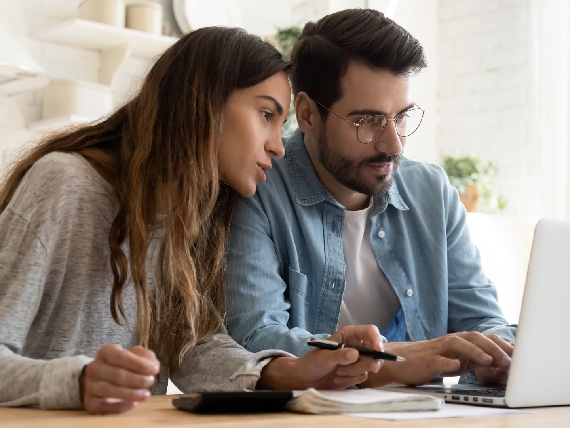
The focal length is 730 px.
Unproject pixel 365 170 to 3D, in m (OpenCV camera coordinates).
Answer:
(0.17, -0.09, 1.57)

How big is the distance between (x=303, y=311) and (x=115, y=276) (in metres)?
0.48

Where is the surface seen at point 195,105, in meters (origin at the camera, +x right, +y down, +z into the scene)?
(-0.15, -0.18, 1.24)

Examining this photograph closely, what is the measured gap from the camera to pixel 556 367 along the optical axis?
949 millimetres

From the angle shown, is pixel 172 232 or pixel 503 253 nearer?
pixel 172 232

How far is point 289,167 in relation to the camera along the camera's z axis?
1614mm

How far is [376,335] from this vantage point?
101cm

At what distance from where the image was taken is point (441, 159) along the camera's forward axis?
3735 mm

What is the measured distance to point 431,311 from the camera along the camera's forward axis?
1564 mm

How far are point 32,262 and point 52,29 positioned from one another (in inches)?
78.0

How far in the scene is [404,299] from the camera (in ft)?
5.09

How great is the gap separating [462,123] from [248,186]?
259cm

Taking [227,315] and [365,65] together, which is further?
[365,65]

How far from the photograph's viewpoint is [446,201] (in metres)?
1.67

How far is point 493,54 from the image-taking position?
11.7ft

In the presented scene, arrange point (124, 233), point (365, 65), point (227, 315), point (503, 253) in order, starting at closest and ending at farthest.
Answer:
point (124, 233), point (227, 315), point (365, 65), point (503, 253)

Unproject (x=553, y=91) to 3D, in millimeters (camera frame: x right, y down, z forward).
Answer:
(1181, -539, 3178)

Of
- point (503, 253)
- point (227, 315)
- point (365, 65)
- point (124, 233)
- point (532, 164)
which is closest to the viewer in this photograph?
point (124, 233)

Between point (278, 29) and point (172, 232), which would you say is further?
point (278, 29)

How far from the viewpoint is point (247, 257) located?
1387 mm

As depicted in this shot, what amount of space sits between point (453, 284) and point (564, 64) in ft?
6.36

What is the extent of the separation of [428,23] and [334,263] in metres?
2.63

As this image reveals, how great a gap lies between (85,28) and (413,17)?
178 cm
